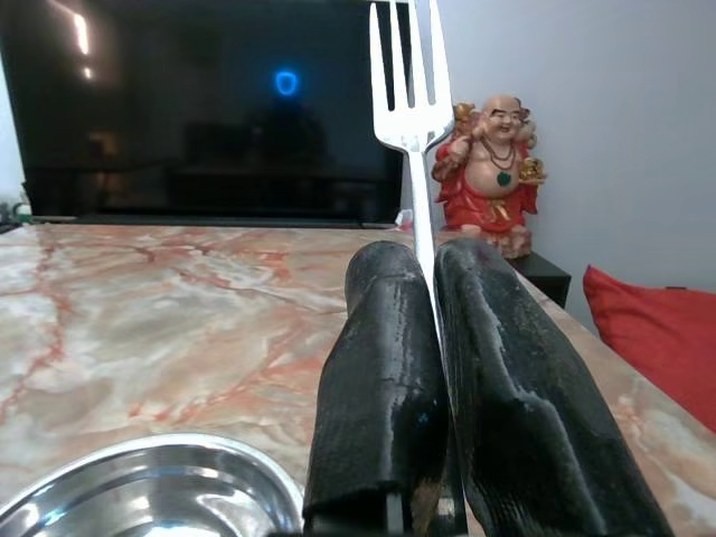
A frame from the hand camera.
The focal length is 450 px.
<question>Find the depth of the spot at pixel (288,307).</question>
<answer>Roughly 53.8 centimeters.</answer>
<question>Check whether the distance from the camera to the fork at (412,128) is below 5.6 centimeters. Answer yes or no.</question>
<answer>No.</answer>
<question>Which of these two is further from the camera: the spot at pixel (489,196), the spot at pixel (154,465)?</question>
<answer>The spot at pixel (489,196).</answer>
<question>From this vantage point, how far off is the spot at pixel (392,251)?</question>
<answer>Roughly 9.3 centimeters.</answer>
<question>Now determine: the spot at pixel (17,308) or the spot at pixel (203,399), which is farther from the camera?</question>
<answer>The spot at pixel (17,308).</answer>
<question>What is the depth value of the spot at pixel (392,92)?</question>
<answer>Roughly 14.3 centimeters.</answer>
